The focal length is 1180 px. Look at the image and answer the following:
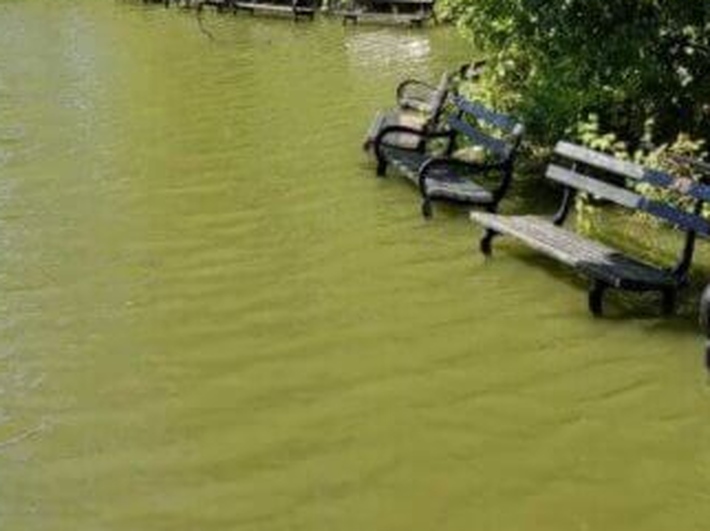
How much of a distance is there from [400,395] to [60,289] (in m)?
2.76

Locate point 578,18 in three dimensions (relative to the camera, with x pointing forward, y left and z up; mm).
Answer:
(8768, -1679, 1856)

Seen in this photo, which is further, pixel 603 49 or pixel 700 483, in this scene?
pixel 603 49

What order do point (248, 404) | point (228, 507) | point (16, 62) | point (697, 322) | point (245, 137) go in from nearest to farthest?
point (228, 507), point (248, 404), point (697, 322), point (245, 137), point (16, 62)

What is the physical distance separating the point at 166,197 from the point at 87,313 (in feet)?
8.93

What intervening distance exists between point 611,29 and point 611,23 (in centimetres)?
5

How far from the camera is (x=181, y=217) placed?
950 cm

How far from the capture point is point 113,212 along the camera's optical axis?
9.60 metres

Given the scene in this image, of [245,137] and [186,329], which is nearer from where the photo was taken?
[186,329]

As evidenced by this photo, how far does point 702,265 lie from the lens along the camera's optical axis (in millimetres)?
8577

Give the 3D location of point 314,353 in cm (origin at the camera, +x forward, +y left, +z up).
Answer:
(685, 24, -50)

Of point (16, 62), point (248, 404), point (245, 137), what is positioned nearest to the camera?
point (248, 404)

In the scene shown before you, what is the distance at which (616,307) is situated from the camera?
301 inches

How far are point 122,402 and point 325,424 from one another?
43.7 inches

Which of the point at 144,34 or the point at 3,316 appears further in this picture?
the point at 144,34

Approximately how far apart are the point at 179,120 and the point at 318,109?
1684mm

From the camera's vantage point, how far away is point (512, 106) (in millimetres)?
10196

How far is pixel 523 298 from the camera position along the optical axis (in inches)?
306

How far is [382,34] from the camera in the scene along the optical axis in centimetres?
2029

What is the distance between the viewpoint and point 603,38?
870 centimetres

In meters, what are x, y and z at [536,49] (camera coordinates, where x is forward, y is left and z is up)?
(9.31, -1.45, 1.72)

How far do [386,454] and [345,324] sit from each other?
1.67 m

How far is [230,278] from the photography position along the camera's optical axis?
8087 millimetres
